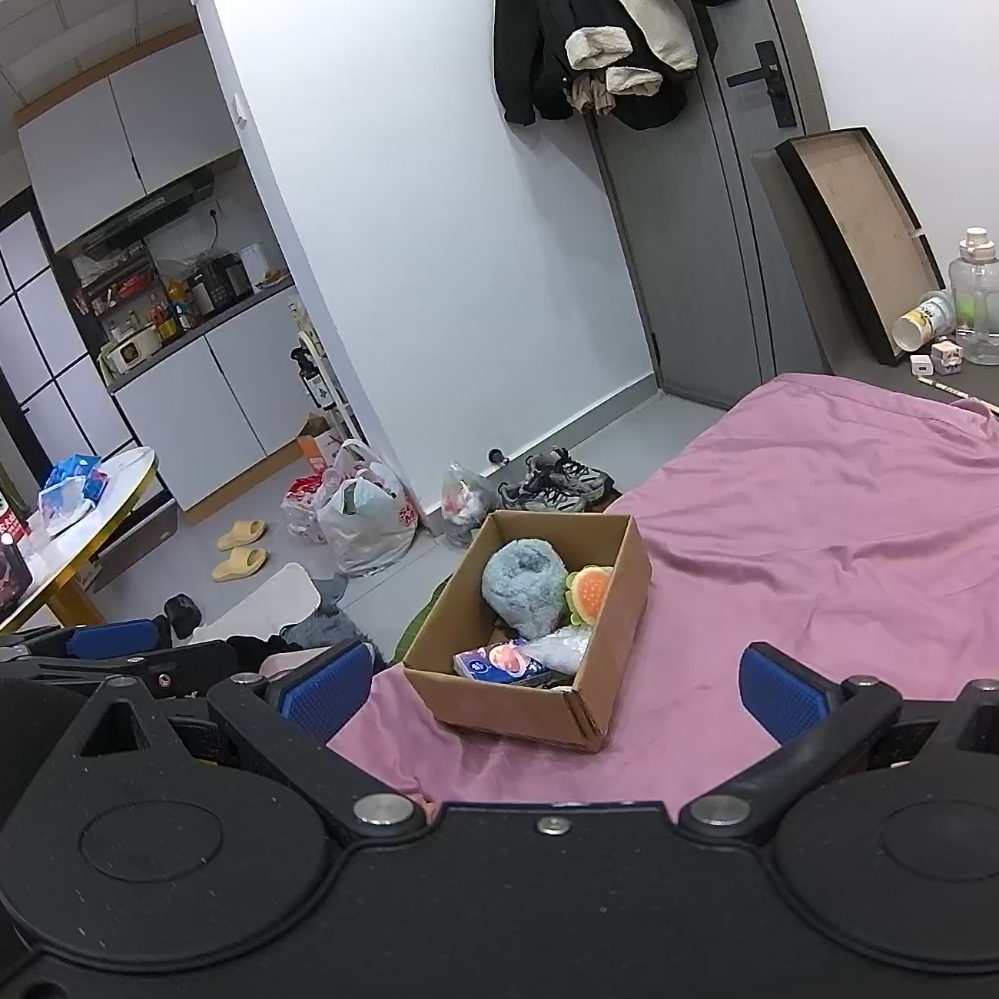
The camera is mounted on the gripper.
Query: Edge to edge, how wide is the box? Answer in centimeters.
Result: That'd be about 18.2 cm.
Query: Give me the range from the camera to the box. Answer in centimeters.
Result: Close to 41.4 cm.
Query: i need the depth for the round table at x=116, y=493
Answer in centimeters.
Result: 67.1 cm or so.
